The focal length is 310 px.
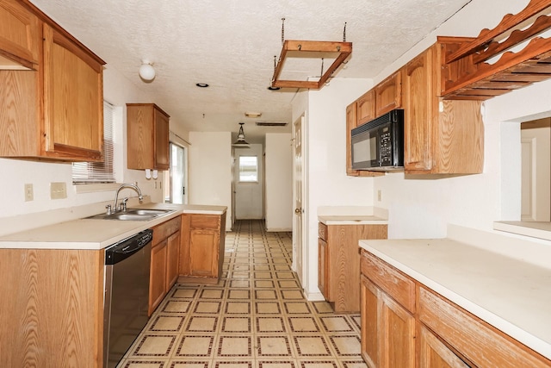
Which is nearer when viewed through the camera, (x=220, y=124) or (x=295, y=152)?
(x=295, y=152)

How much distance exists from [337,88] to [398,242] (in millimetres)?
1899

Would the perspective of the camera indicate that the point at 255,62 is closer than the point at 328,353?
No

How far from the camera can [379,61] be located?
2.75 meters

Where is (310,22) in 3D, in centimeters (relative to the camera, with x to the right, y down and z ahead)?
(24, -109, 207)

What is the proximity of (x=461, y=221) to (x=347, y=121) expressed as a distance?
1515 millimetres

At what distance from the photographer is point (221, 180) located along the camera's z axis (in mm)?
7129

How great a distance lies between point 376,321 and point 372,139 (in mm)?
1227

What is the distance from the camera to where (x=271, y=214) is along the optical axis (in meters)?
7.19

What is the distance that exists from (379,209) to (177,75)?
2.45 m

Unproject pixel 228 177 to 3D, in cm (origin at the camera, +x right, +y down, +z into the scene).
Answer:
(-109, -14, 711)

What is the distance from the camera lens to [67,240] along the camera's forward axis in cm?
164

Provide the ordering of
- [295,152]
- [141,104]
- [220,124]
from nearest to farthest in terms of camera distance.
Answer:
[141,104], [295,152], [220,124]

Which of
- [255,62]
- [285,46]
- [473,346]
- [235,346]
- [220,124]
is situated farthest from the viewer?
[220,124]

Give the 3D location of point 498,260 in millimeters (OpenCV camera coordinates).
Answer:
(1070, 367, 1468)

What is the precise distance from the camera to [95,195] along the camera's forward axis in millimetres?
2711

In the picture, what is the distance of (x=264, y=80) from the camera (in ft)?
10.8

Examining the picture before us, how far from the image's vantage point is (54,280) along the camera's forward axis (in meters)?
1.63

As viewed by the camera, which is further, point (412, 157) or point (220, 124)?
point (220, 124)

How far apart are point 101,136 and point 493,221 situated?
2.56 m

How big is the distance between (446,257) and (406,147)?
2.33 feet

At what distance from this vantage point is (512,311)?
91cm

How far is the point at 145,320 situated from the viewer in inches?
96.0
